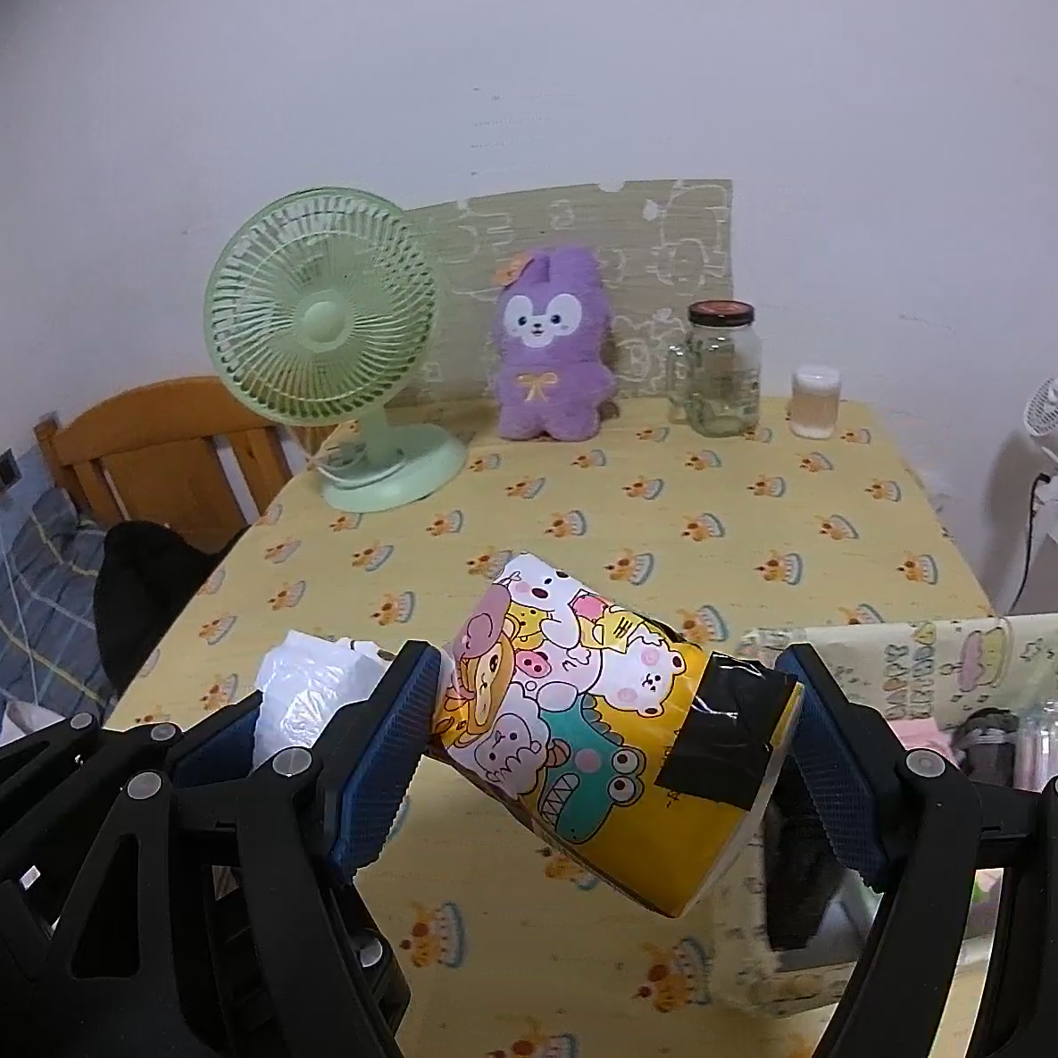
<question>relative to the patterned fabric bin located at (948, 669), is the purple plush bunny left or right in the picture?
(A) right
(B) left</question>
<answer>(B) left</answer>
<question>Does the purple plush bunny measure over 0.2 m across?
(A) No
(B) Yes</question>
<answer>(A) No</answer>
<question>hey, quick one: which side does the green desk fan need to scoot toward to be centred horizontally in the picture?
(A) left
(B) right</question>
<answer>(B) right</answer>
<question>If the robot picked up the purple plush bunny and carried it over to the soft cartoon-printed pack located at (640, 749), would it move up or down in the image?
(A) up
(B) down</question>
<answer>(B) down</answer>
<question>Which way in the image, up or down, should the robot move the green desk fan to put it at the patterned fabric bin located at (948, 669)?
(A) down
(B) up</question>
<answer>(A) down</answer>
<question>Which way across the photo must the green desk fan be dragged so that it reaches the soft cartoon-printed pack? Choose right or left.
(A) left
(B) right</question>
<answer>(B) right</answer>
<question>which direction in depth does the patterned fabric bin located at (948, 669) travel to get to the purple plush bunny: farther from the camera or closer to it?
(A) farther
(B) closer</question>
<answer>(A) farther</answer>
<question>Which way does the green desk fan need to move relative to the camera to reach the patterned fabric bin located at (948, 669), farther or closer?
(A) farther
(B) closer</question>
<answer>(B) closer</answer>
